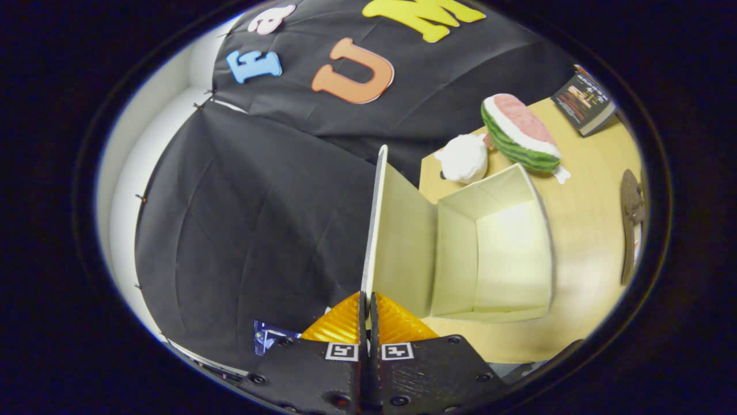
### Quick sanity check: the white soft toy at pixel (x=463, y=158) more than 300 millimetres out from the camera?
yes

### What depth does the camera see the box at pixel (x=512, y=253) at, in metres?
0.316 metres

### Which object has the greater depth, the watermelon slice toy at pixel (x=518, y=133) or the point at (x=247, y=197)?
the point at (x=247, y=197)

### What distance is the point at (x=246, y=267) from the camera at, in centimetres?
71.0 centimetres

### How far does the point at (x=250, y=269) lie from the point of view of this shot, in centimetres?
72.0 centimetres

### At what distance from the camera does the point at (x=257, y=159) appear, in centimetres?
76.0 centimetres

